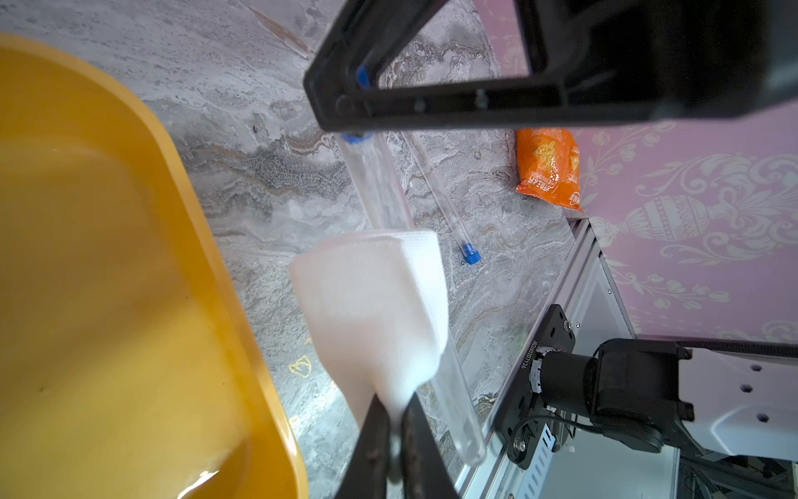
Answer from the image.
Operator: What left-right shift would put the TCP in line with the test tube at (472, 257)?
Robot: Right: 86 millimeters
Operator: lateral/vertical alignment correction for the white cloth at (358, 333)
Robot: Left: 12 millimeters, up: 25 millimeters
Operator: how to center the jaws on the yellow tray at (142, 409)? left or right, up or down, how much
Robot: Left: 137 millimeters, down: 55 millimeters
Operator: In the gripper's frame, what is the left/right and up/down move toward the orange packet?
Robot: Right: 205 millimeters, up: 27 millimeters
Operator: How deep is the test tube at (472, 257) relative to the fingertips, in the gripper's pointing direction?
Robot: ~211 millimeters
Operator: Say the depth of the orange packet.
Robot: ~377 millimeters
